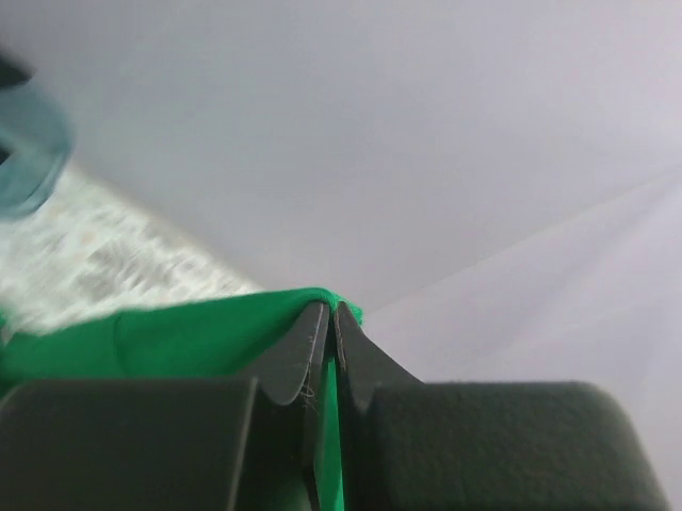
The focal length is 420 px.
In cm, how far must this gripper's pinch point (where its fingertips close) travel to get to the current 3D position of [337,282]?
88.8

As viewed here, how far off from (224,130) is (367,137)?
0.24 m

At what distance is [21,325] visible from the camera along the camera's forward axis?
1.699ft

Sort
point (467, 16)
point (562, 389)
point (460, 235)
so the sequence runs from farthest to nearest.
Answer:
point (460, 235) → point (467, 16) → point (562, 389)

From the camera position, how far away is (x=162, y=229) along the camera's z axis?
802 mm

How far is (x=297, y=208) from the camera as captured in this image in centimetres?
83.9

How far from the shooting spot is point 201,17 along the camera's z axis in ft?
1.85

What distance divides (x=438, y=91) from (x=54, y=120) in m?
0.59

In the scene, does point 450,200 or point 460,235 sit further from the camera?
point 460,235

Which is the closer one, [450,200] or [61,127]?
[61,127]

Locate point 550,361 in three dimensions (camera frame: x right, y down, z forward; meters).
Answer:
(0.440, 0.206, 0.837)

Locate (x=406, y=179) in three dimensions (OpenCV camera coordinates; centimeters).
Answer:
(14.4, -15.6, 81.2)

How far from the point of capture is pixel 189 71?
618 millimetres

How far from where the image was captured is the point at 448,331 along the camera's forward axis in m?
1.00

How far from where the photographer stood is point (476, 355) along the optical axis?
932 millimetres

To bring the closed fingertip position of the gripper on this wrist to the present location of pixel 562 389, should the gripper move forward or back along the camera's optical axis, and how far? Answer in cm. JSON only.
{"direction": "back", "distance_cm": 11.6}

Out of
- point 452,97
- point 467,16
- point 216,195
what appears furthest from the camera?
point 216,195

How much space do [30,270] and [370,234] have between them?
2.012ft

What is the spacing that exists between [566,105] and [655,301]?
40.8 cm

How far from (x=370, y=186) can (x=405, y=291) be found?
376 millimetres

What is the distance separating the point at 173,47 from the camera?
1.934 ft

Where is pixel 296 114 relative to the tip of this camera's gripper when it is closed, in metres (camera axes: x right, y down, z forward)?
(-0.058, -0.257, 0.537)

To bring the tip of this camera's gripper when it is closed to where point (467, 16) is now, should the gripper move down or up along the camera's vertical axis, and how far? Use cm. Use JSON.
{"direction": "up", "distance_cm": 36.9}

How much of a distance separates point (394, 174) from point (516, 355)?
0.46m

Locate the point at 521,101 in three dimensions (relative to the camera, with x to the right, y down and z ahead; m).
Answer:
(0.323, -0.270, 0.708)

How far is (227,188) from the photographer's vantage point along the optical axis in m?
0.79

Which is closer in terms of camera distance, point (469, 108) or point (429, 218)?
point (469, 108)
